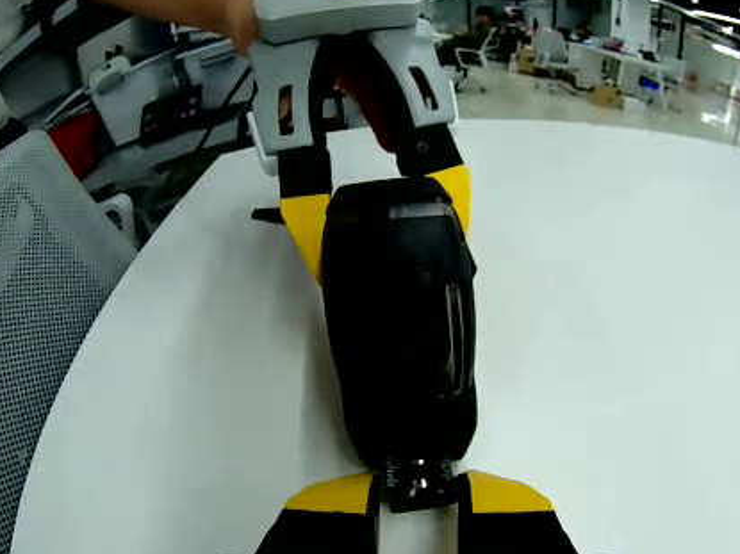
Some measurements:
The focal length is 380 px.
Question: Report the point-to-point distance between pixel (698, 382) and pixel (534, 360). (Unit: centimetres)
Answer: 9.5 cm.

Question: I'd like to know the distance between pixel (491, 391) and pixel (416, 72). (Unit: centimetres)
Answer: 15.7 cm.

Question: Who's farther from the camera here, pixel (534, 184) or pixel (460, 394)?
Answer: Pixel (534, 184).

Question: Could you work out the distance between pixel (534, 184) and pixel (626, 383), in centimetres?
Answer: 23.5 cm.

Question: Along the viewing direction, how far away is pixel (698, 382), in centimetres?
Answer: 13.4 cm.

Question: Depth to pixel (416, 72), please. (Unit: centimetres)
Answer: 16.4 cm.

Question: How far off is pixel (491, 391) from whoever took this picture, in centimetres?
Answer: 16.3 cm.

